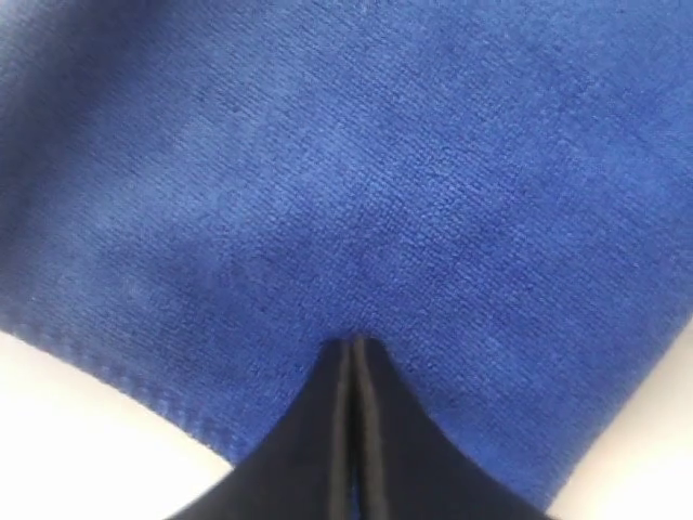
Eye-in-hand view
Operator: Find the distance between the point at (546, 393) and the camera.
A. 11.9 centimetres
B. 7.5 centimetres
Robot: A.
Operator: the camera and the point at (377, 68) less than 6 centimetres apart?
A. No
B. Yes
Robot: A.
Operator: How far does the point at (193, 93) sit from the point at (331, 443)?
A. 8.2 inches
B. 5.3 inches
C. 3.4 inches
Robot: C.
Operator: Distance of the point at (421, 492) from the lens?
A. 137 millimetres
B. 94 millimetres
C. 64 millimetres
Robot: C.
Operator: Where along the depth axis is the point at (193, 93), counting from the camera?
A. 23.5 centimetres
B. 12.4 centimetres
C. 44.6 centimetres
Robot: B.
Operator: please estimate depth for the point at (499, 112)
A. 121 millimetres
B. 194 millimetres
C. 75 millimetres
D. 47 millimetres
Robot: A.
